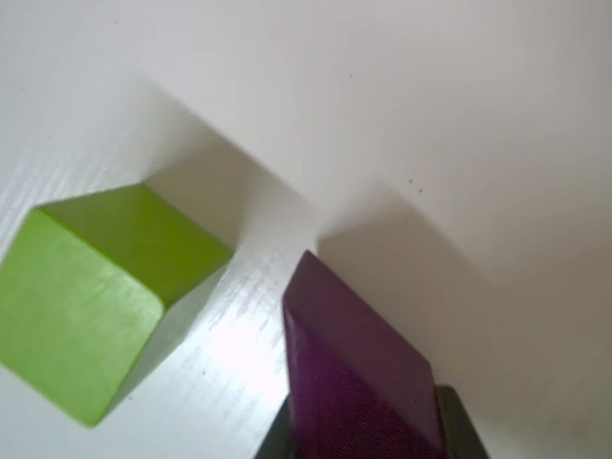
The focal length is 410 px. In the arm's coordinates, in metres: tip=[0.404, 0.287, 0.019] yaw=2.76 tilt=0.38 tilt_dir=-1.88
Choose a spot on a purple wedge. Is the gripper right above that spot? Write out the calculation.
Purple wedge: pixel (352, 393)
Where the gripper would land: (368, 415)
Error right in the picture ≈ -0.002 m
Error up in the picture ≈ 0.016 m
Picture right, in the arm's axes = (cos(yaw), sin(yaw)) = (cos(2.76), sin(2.76)) = (-0.928, 0.372)
Picture up, in the arm's axes = (-sin(yaw), cos(yaw)) = (-0.372, -0.928)
Move = error right × picture right + error up × picture up = -0.002 × (-0.928, 0.372) + 0.016 × (-0.372, -0.928) = (-0.004, -0.016) m
Target = tip + move = (0.404, 0.287) + (-0.004, -0.016) = (0.400, 0.271) m
Distance to move = √((-0.004)² + (-0.016)²) = 0.016 m
Lined up (within 0.02 m)? 0.016 < 0.02, so yes
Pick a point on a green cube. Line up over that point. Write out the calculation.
Green cube: pixel (88, 305)
Where the gripper would land: (368, 415)
Error right in the picture ≈ -0.051 m
Error up in the picture ≈ 0.030 m
Picture right, in the arm's axes = (cos(yaw), sin(yaw)) = (cos(2.76), sin(2.76)) = (-0.928, 0.372)
Picture up, in the arm's axes = (-sin(yaw), cos(yaw)) = (-0.372, -0.928)
Move = error right × picture right + error up × picture up = -0.051 × (-0.928, 0.372) + 0.030 × (-0.372, -0.928) = (0.036, -0.047) m
Target = tip + move = (0.404, 0.287) + (0.036, -0.047) = (0.440, 0.240) m
Distance to move = √(0.036² + (-0.047)²) = 0.059 m
Lined up before moving (within 0.02 m)? 0.059 ≥ 0.02, so no
